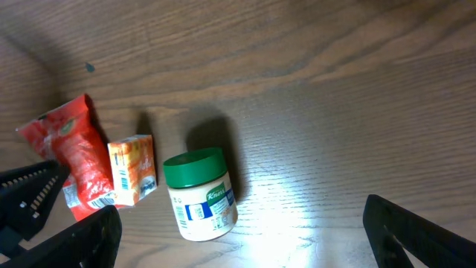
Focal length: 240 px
**Question:** Does the box at pixel (131,151) lie closer than 500 millimeters to the tips of the claw? Reply YES or NO.
**Answer:** YES

**Question:** Where is the jar at pixel (195,171) left-right relative to the gripper fingers, and how far, in mm?
**Answer:** 39 millimeters left

**Question:** how far away is the jar at pixel (195,171) from the camera in this shot
Use mm.
**Answer:** around 231 millimeters

